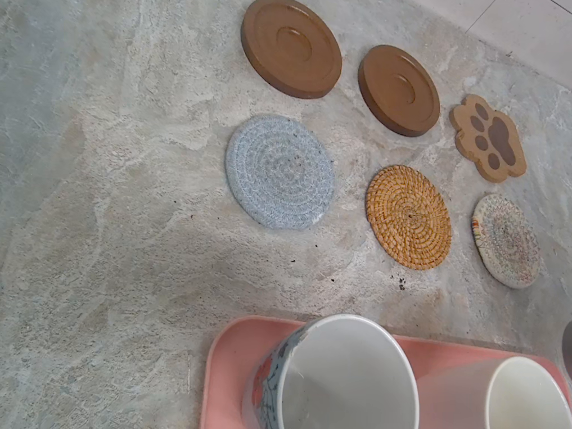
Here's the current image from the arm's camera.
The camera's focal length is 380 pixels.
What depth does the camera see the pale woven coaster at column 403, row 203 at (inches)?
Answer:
15.5 inches.
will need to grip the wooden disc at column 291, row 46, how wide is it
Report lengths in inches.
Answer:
4.4 inches.
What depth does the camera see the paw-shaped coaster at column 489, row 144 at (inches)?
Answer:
19.2 inches.
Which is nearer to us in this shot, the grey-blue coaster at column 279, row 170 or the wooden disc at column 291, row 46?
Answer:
The grey-blue coaster.
